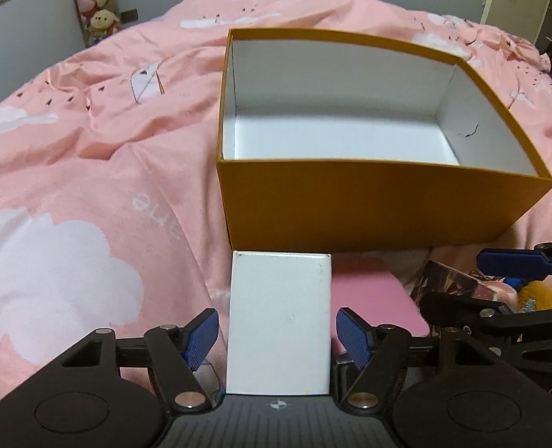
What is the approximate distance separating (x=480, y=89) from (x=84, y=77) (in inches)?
22.77

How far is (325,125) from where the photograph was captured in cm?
35.0

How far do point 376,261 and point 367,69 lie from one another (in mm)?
237

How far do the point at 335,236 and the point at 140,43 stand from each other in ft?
1.591

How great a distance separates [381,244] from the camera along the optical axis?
0.249 m

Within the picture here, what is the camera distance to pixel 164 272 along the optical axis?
177mm

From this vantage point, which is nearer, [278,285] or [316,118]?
[278,285]

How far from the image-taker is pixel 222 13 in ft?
2.099

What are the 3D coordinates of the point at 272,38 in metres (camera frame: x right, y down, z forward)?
(-0.005, -0.205, 0.279)

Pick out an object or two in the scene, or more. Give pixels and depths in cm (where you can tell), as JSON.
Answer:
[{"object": "empty orange box", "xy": [375, 205], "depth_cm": 19.9}, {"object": "yellow plush", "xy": [536, 298]}, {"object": "white box", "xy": [279, 319], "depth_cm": 15.7}, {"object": "pink cloud-print bedspread", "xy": [80, 201], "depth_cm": 17.0}, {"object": "pink case", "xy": [370, 296], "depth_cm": 21.1}]

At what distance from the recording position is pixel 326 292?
0.163 metres

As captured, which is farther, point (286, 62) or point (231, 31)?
point (286, 62)

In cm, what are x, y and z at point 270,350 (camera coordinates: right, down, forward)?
(-0.3, 6.8, 15.0)

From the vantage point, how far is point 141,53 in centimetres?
41.4

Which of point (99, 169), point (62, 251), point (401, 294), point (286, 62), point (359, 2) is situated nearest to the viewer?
point (62, 251)

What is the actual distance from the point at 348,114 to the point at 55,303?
1.225ft

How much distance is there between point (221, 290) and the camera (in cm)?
21.8

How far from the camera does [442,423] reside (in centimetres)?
4.3
